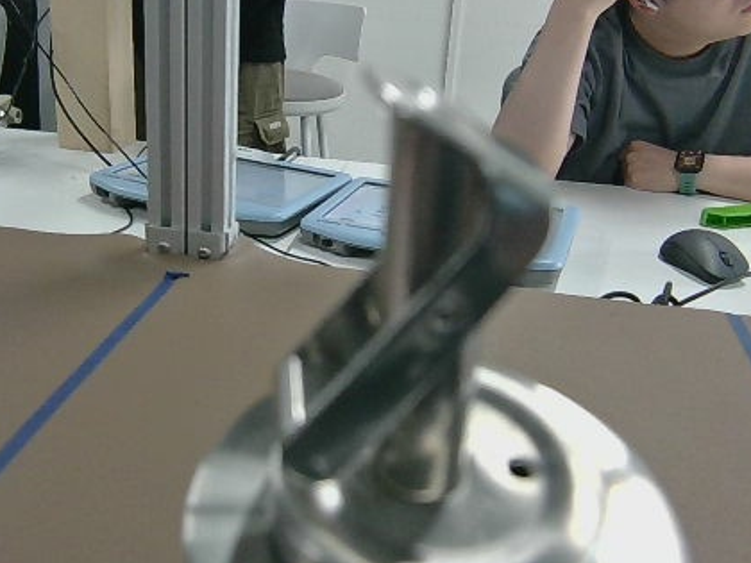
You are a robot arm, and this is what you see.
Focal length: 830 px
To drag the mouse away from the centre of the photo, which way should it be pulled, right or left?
Right
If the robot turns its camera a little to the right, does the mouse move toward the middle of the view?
Yes
